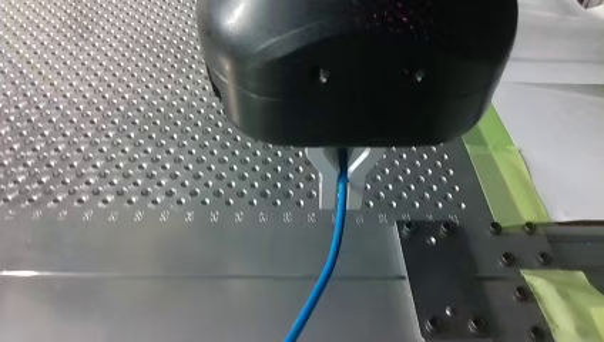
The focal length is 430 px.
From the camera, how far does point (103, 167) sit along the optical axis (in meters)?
0.384

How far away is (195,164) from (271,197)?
0.079 metres

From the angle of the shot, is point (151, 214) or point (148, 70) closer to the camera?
point (151, 214)

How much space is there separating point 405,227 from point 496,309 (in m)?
0.086

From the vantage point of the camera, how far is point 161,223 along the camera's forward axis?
34.6 centimetres

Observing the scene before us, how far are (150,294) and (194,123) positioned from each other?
0.615 ft

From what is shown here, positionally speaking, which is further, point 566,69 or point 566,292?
point 566,69

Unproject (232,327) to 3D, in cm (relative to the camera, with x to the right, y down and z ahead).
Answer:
(-5.0, 9.6, 29.1)

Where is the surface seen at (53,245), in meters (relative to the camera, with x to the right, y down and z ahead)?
(-0.191, 0.046, 0.327)

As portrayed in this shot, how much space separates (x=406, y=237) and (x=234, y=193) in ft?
0.487

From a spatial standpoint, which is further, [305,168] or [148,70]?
[148,70]

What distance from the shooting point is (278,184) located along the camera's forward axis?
0.382 metres

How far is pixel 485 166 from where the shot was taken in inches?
16.14

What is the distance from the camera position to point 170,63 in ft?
1.636

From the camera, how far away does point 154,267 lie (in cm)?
31.9

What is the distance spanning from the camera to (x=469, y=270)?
328mm

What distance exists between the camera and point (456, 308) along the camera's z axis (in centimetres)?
30.5

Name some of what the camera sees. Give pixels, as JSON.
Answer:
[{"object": "blue cable", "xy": [321, 284]}]
